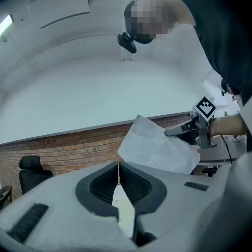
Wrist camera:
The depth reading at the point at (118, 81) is 40 inches.
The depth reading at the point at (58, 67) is 39 inches.
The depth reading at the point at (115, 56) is 51 inches.
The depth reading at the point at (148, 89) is 41 inches.
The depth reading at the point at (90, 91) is 34 inches.
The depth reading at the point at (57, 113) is 28 inches.
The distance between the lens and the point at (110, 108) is 33 inches.
